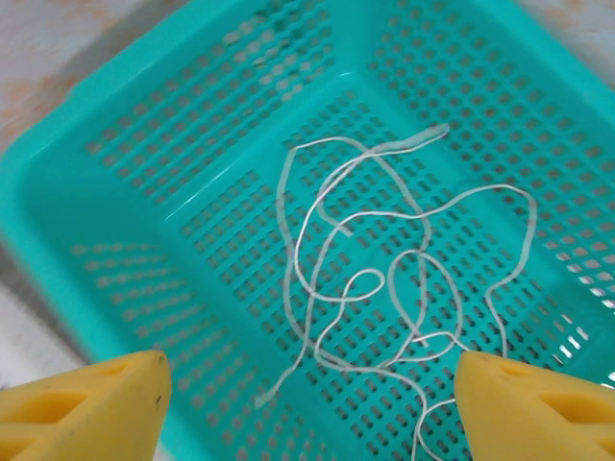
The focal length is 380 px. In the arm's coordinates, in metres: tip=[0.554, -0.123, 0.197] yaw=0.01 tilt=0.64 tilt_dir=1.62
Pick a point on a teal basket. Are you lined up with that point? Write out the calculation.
Teal basket: at (137, 206)
Spot straight below the gripper: (319, 324)
Gap right in the image ≈ -0.116 m
Gap up in the image ≈ 0.076 m
Image right, in the arm's axes = (cos(yaw), sin(yaw)) = (cos(0.01), sin(0.01)) = (1.000, 0.010)
Image up, in the arm's axes = (-sin(yaw), cos(yaw)) = (-0.010, 1.000)
Move = gap right * image right + gap up * image up = -0.116 * (1.000, 0.010) + 0.076 * (-0.010, 1.000) = (-0.117, 0.075) m
Target = tip + move = (0.554, -0.123) + (-0.117, 0.075) = (0.437, -0.048) m
Distance to move = sqrt((-0.117)^2 + 0.075^2) = 0.139 m
Lined up (within 0.02 m)? 0.139 >= 0.02, so no
